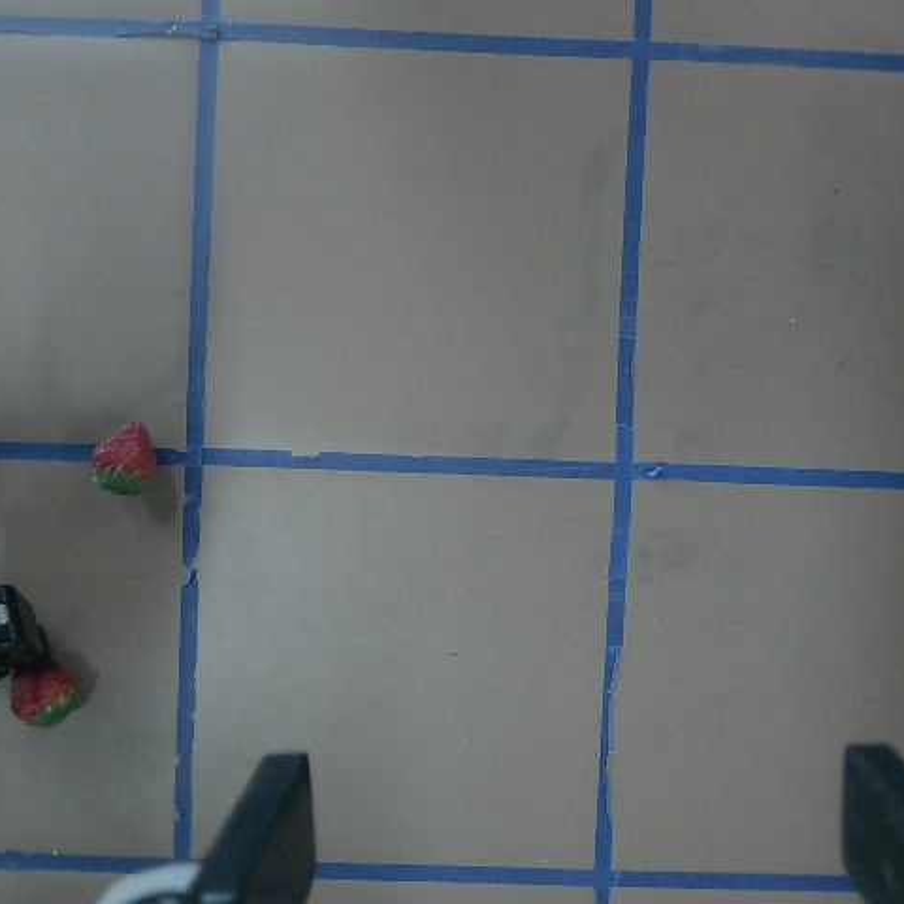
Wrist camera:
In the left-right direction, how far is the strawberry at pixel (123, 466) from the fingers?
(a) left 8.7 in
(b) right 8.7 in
a
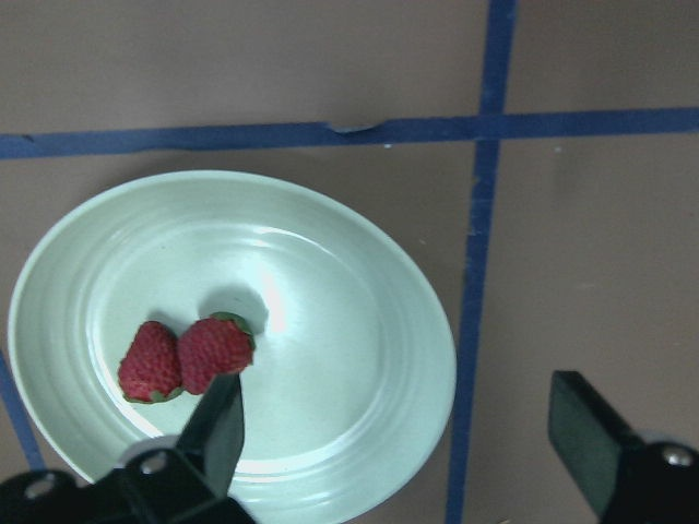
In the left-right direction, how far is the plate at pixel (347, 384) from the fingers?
Left 0.7 in
